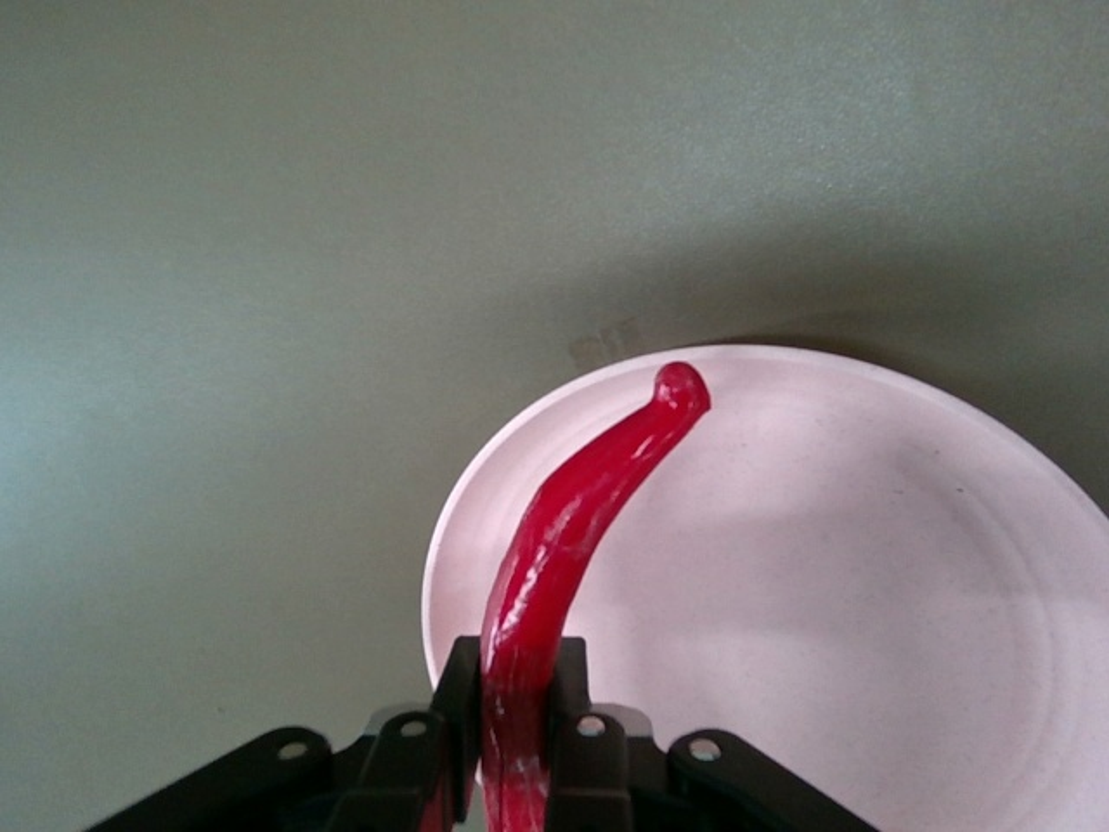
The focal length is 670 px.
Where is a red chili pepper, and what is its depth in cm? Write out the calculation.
Location: (579, 501)
Edge pixels: (485, 787), (635, 410)
Size in the image = √((635 − 485)² + (787 − 410)²) = 406 px
Real size ≈ 8.0 cm
Distance from the camera = focal length × real size ÷ size in the image = 670 × 8.0 ÷ 406 = 13.2 cm
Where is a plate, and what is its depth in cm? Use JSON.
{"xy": [856, 579], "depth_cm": 17.7}
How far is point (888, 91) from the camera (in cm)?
15.3
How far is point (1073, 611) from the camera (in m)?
0.154
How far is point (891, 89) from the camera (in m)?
0.153
